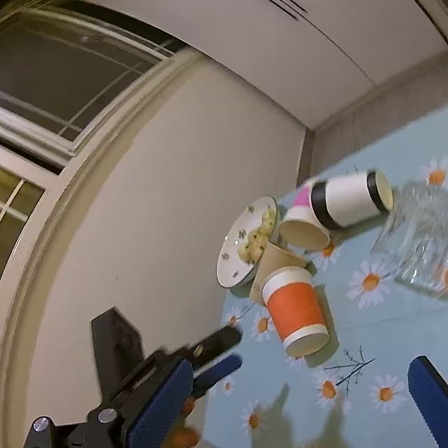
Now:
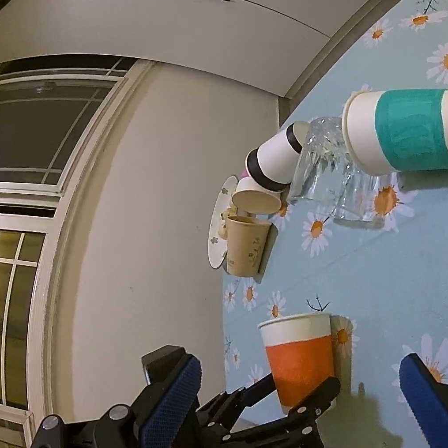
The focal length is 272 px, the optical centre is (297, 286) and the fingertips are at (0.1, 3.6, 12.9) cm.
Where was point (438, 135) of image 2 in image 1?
out of view
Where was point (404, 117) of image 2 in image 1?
out of view
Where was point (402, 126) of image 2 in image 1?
out of view
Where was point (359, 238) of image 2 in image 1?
[423, 304]
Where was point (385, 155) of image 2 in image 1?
out of view
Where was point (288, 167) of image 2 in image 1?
[353, 211]
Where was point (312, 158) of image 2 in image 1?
[407, 219]
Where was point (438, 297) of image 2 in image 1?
out of view
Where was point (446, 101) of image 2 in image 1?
out of view
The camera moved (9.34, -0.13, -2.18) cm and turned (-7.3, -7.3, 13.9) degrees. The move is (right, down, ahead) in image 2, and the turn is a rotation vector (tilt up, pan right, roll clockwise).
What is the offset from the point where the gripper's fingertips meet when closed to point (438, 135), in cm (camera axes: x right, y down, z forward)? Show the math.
In image 1: out of view, so can't triangulate
Depth by eye: about 12.7 cm
Right of the camera: about 8.3 cm
Down from the camera: about -8.9 cm
From the fingertips = (right, down, depth) - fingertips = (8.3, -8.9, 12.7) - (0.1, 3.6, 12.9) = (8.2, -12.5, -0.2) cm
Between the fingers? no
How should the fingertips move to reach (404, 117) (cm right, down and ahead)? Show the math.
In image 1: out of view, so can't triangulate
Depth by eye: about 13.6 cm
Right of the camera: about 6.7 cm
Down from the camera: about -10.6 cm
From the fingertips = (right, down, depth) - fingertips = (6.7, -10.6, 13.6) - (0.1, 3.6, 12.9) = (6.6, -14.2, 0.7) cm
Between the fingers? no
